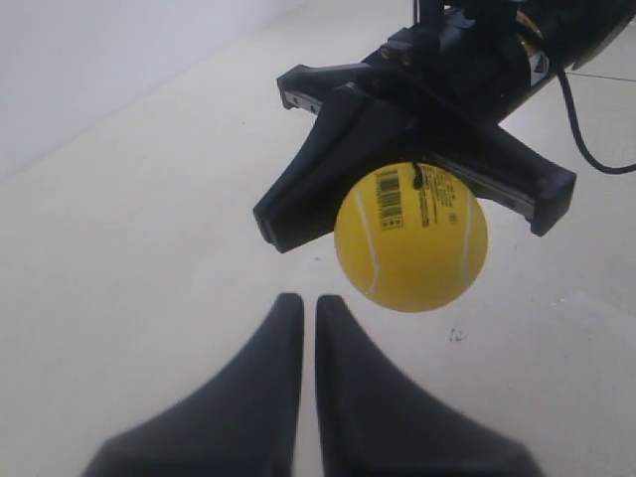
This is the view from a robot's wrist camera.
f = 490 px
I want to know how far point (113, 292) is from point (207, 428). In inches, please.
Approx. 15.4 inches.

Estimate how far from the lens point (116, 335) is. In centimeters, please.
Approx. 37.8 centimeters.

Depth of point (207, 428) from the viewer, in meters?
Approx. 0.060 meters.

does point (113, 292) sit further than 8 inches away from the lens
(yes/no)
Yes.

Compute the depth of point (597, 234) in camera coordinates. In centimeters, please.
Approx. 42.2 centimeters.

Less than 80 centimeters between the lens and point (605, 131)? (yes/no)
Yes.

